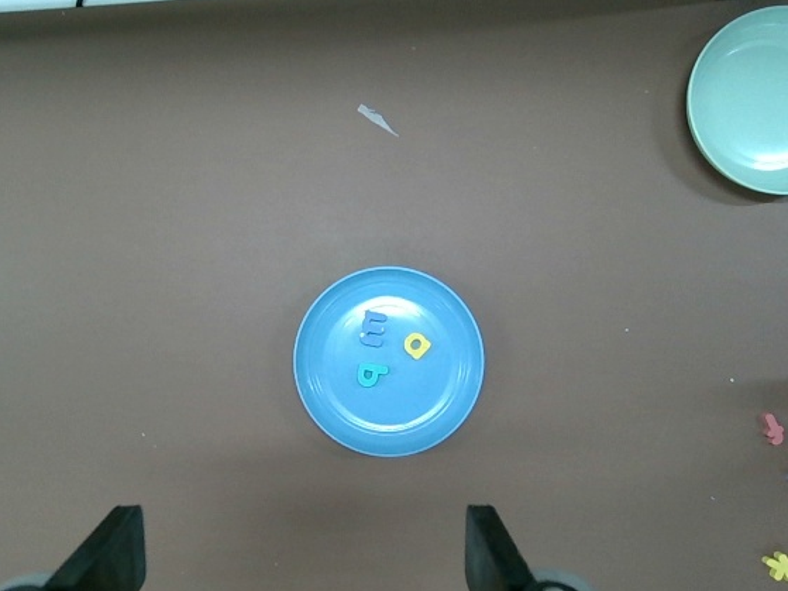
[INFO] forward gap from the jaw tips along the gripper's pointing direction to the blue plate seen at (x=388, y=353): 42.1 centimeters
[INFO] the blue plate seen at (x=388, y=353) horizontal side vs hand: right
